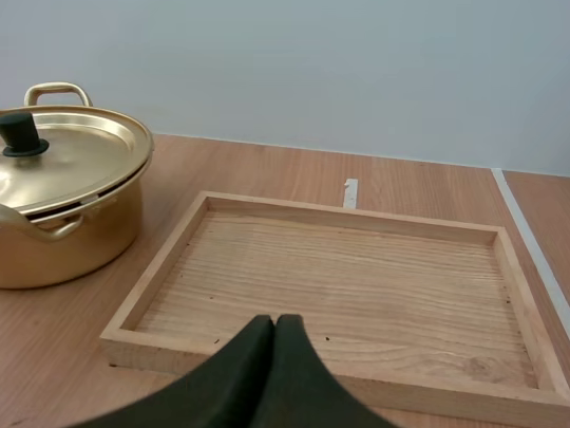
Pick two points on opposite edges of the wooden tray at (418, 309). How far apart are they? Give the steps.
Physical span ~ 25.8 cm
Edge pixels: (143, 274), (545, 332)
Span in the image = sqrt((545 - 143)**2 + (332 - 274)**2) = 406 px
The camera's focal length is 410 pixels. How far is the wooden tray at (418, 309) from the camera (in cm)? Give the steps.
Distance from the camera = focal length * physical span / span in the image = 410 * 25.8 / 406 = 26.1 cm
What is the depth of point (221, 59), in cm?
43.3
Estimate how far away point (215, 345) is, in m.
0.25
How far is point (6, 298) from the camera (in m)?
0.28
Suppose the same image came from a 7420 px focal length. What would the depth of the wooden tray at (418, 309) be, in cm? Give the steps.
Distance from the camera = focal length * physical span / span in the image = 7420 * 25.8 / 406 = 471.5 cm
